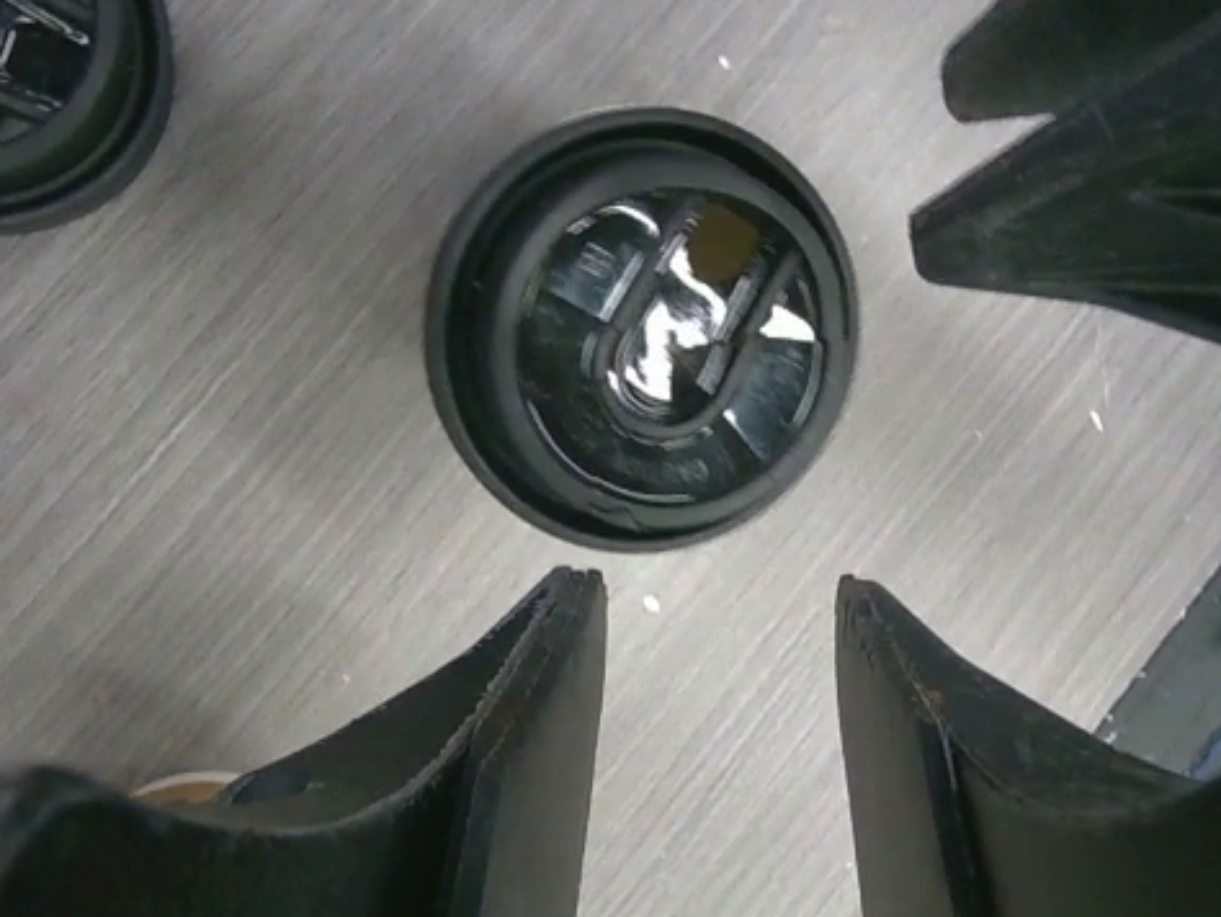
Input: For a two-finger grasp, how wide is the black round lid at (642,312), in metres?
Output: 0.082 m
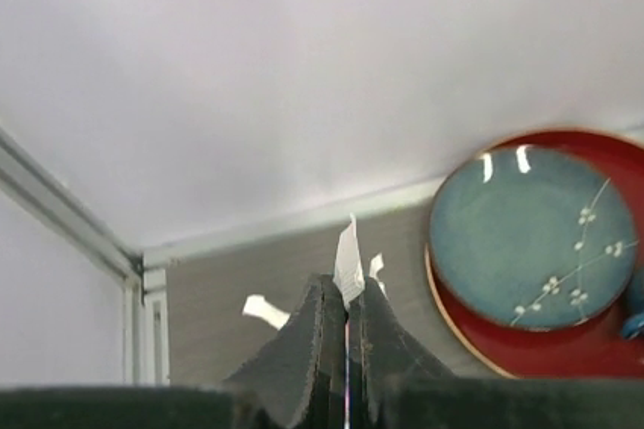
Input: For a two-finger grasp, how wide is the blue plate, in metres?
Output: 0.207 m
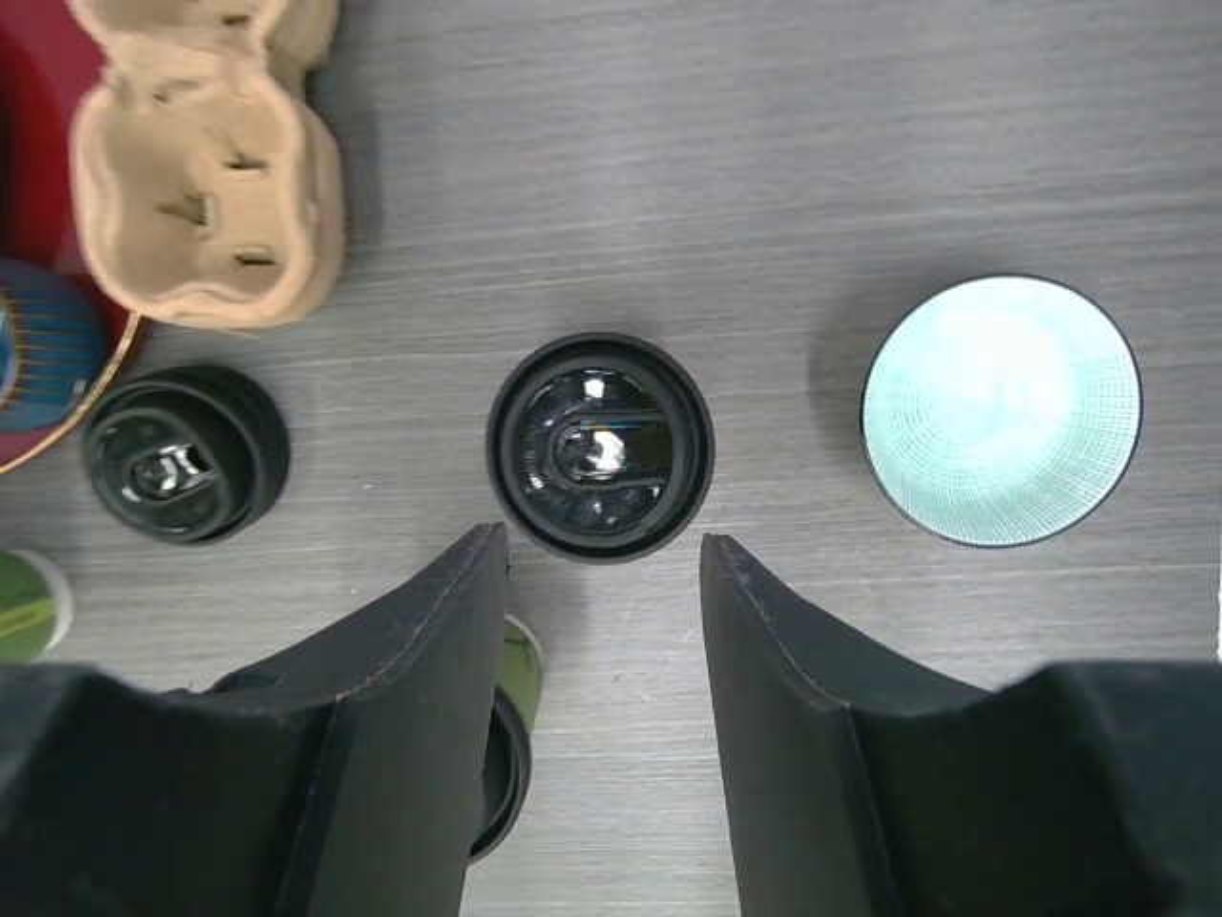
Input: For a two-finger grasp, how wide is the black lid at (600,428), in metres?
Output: 0.085 m
